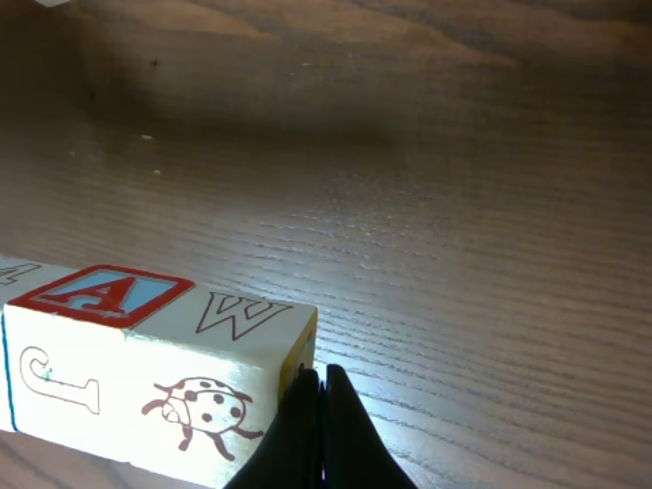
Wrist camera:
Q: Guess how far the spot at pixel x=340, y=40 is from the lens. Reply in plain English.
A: Around 18.9 cm.
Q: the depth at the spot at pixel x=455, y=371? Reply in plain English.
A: Its depth is about 19.3 cm.
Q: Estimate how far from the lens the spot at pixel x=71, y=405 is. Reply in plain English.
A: Maybe 9.1 cm.
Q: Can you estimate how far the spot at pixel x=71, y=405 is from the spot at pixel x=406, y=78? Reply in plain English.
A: It's about 16.5 cm.
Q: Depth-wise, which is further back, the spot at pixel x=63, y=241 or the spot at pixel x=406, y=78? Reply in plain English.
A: The farther one is the spot at pixel x=63, y=241.
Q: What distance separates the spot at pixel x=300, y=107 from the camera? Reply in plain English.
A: Somewhere near 19.5 cm.
